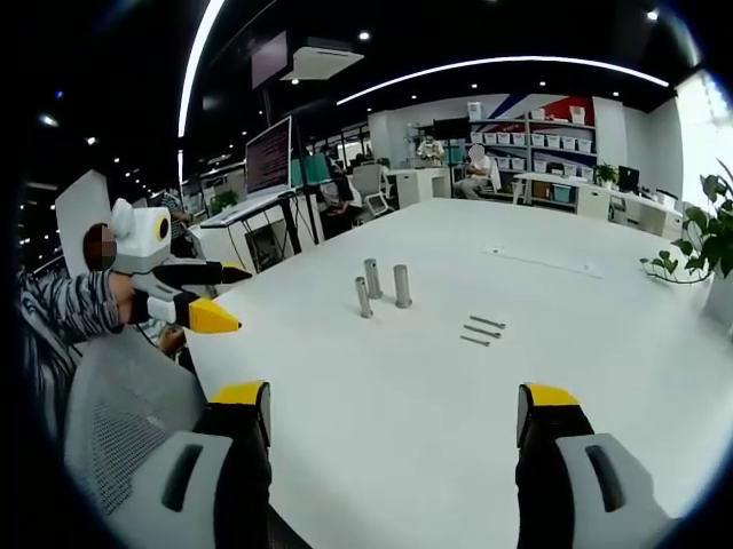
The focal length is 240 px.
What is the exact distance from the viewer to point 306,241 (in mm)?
2212

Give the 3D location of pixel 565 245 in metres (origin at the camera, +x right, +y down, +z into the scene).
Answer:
(0.482, -0.091, 0.498)

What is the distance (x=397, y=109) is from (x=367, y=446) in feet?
21.694

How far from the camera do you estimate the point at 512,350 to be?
0.835ft

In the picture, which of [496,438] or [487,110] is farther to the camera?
[487,110]

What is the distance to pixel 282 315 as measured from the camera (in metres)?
0.391

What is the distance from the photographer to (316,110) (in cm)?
160.6

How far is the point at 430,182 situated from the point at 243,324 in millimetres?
3806

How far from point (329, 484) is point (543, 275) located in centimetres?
46.7

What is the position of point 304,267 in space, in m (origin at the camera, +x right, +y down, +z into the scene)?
(-0.187, -0.032, 0.573)

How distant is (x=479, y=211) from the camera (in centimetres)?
87.0

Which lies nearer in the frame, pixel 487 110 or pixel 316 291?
pixel 316 291

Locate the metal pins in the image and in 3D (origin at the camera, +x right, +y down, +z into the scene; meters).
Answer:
(372,277), at (-0.013, -0.004, 0.389)

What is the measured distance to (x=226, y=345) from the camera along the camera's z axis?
32.6cm

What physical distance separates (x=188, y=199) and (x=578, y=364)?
4917 mm

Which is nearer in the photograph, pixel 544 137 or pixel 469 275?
pixel 469 275

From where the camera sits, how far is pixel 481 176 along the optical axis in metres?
3.869

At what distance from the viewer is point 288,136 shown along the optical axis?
61.0 centimetres
